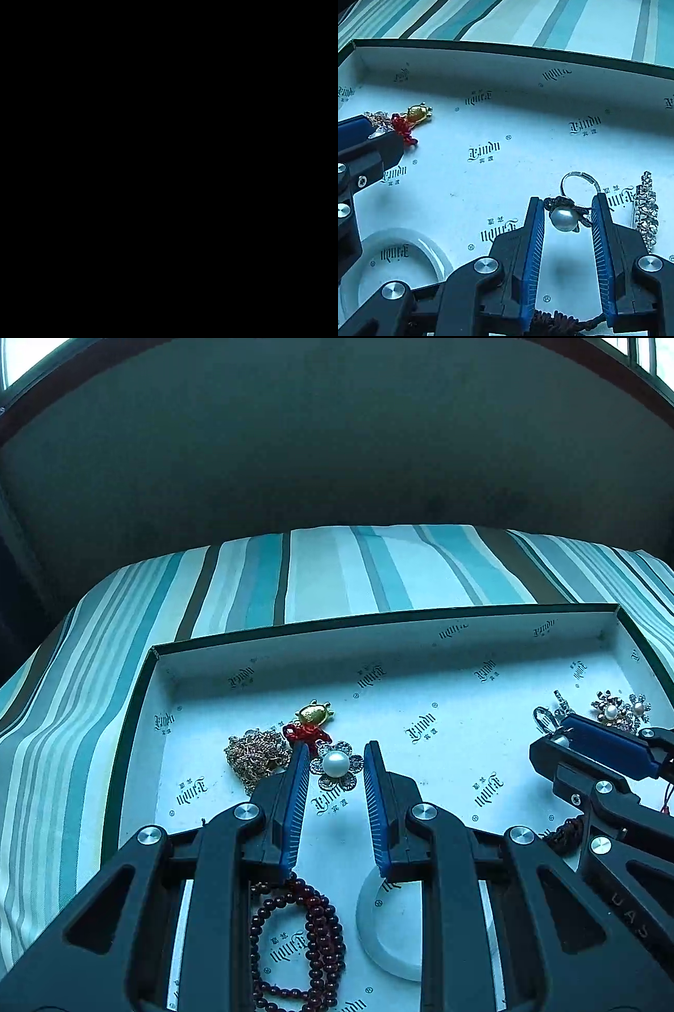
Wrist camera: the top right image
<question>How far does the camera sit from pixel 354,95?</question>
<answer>23.6 centimetres.</answer>
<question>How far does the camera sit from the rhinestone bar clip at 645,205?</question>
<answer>13.6 centimetres.</answer>
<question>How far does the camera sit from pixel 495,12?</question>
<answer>26.7 centimetres.</answer>
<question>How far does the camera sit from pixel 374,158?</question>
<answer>13.2 centimetres.</answer>
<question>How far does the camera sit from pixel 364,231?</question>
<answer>16.7 centimetres.</answer>
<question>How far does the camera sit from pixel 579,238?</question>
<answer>13.9 centimetres.</answer>
